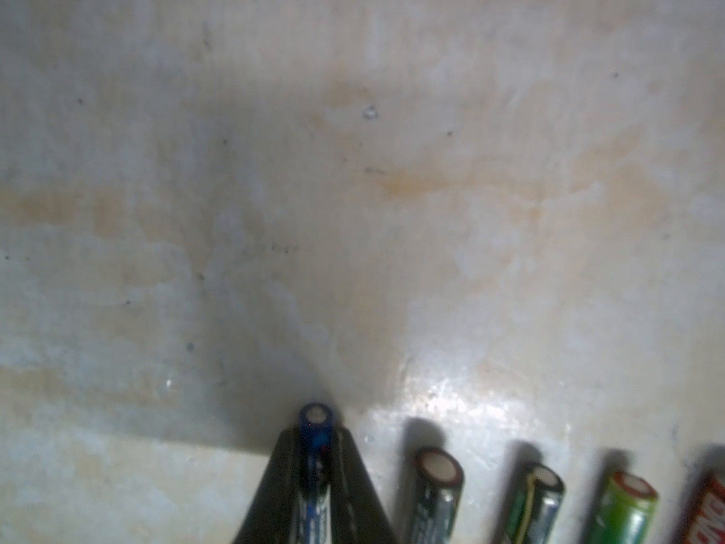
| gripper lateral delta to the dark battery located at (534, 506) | right 60 mm |
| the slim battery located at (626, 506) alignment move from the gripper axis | right 87 mm, then down 8 mm |
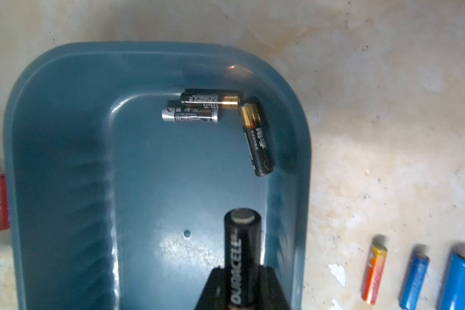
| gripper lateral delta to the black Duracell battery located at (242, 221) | right 3 mm |
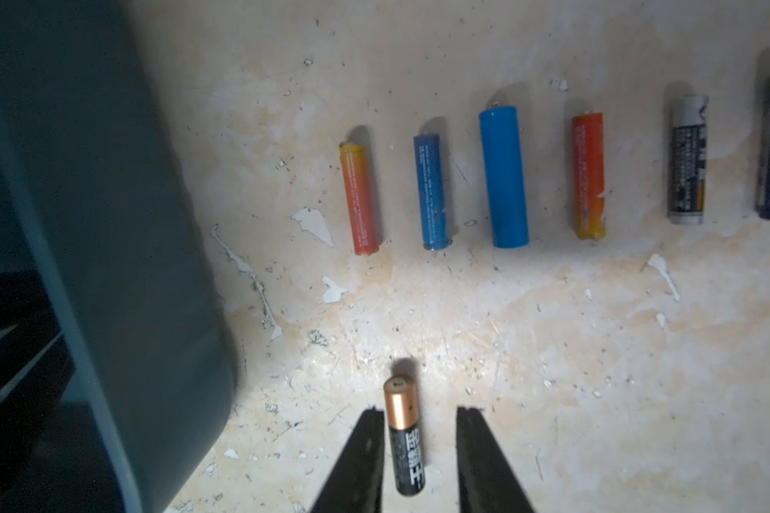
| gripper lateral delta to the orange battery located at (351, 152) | left 22 mm |
